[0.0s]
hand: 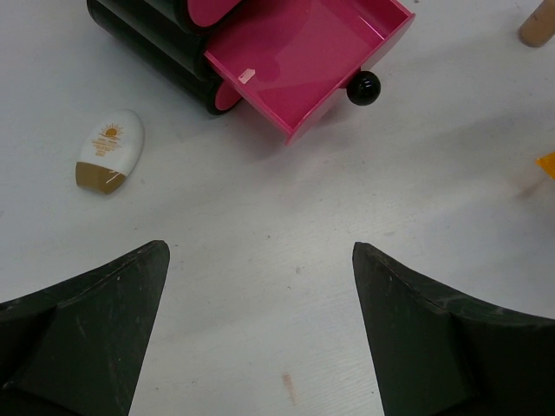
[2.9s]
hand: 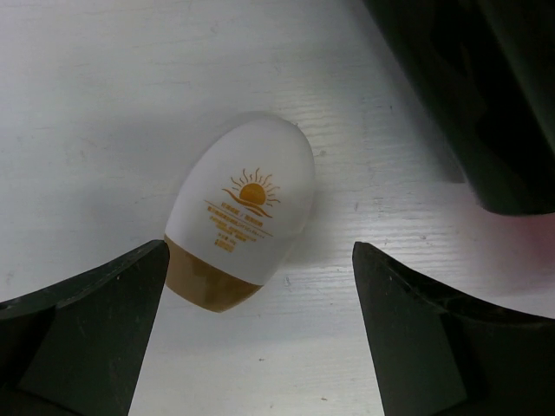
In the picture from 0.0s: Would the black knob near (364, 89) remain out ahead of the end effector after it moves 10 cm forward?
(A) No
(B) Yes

(B)

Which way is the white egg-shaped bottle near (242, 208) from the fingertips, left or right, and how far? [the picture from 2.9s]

Left 0.8 cm.

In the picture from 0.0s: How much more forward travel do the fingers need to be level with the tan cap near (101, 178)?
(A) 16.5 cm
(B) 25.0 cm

(A)

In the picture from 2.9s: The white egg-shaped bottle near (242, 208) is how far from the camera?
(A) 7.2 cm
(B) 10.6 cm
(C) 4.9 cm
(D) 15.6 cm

(D)

